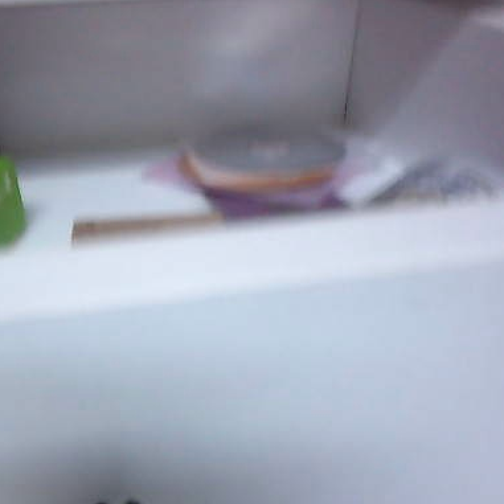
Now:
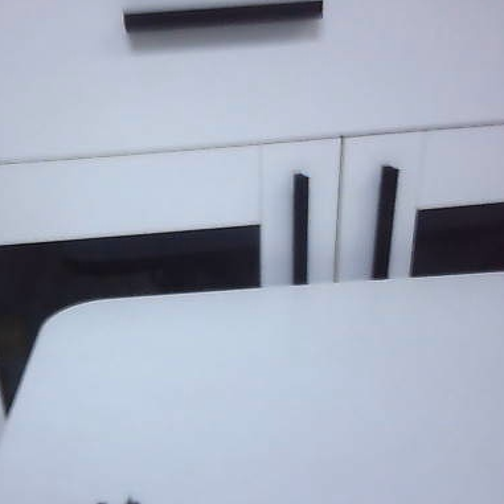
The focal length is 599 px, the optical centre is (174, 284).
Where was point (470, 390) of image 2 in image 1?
out of view
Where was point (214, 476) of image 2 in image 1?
out of view
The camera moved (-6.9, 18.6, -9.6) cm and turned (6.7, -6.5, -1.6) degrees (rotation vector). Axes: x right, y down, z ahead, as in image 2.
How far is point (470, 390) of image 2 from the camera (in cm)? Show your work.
Match in image 1: out of view, so can't triangulate
Depth by eye ≈ 36.5 cm
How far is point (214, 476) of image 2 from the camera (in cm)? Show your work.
Match in image 1: out of view, so can't triangulate
Depth by eye ≈ 31.3 cm
